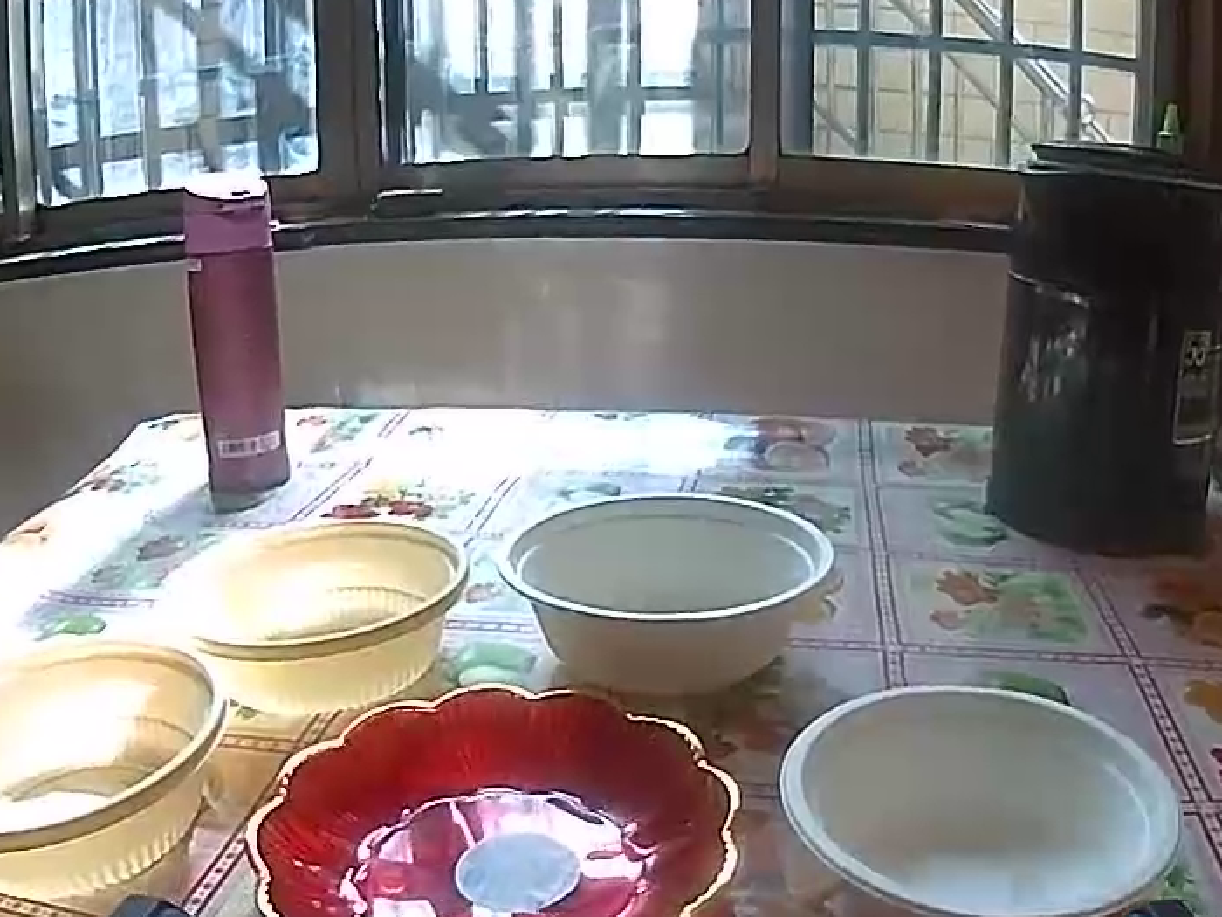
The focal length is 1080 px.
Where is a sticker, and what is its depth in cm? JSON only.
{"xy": [498, 842], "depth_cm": 37.4}
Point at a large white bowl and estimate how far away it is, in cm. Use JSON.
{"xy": [667, 586], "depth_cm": 53.9}
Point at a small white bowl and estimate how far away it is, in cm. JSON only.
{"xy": [980, 820], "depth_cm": 37.8}
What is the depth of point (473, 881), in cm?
35.5
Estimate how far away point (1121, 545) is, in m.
0.61
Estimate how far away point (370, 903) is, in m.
0.34
